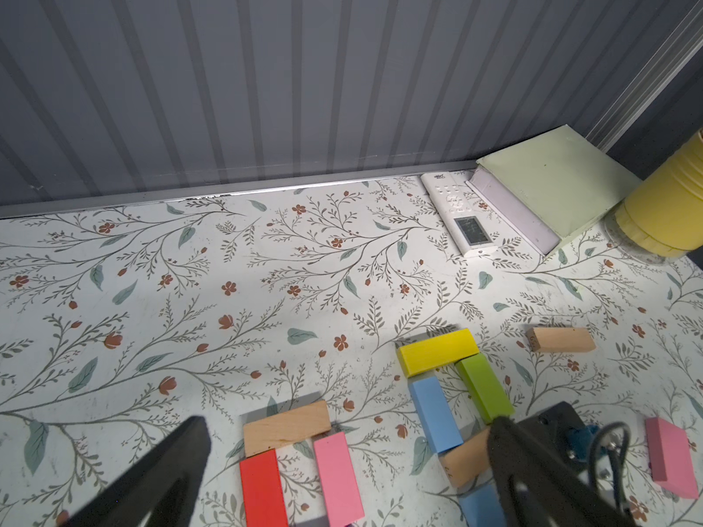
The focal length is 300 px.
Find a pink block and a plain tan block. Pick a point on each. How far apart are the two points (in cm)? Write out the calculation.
Pink block: pixel (339, 485), depth: about 24.5 cm
Plain tan block: pixel (290, 427), depth: about 26.4 cm
Offset in the image plane: about 5.7 cm
Depth offset = 26.4 - 24.5 = 1.9 cm
Distance = sqrt(offset in the image plane^2 + depth offset^2) = sqrt(5.7^2 + 1.9^2) = 6.0 cm
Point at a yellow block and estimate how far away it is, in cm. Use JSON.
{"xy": [422, 355], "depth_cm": 31.9}
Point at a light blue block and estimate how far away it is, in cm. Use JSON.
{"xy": [427, 394], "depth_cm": 29.6}
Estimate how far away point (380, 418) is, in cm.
29.2
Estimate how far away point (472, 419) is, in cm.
30.4
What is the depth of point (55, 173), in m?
0.379
